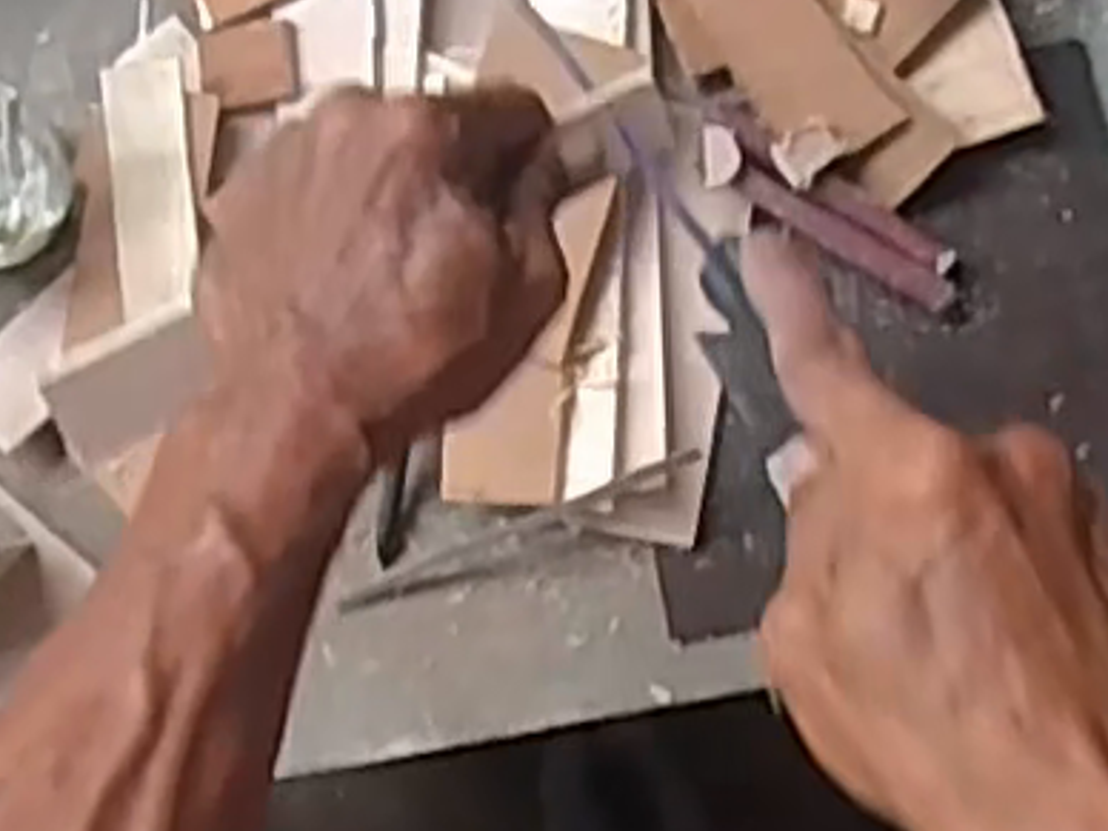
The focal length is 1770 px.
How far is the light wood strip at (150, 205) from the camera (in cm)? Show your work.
Edge pixels: (139, 55), (165, 314)
Actual span ≈ 9.4 cm
Apparent span = √((165 - 139)² + (314 - 55)²) = 260 px
Depth = focal length × actual span / apparent span = 1770 × 9.4 / 260 = 64.0 cm
